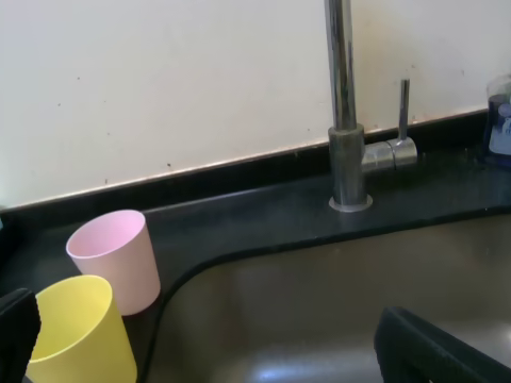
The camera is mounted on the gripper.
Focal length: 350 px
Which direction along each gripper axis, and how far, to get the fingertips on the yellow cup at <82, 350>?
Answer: left: 3.1 in, down: 4.2 in, forward: 2.8 in
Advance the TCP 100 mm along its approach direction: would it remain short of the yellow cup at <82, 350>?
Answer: no
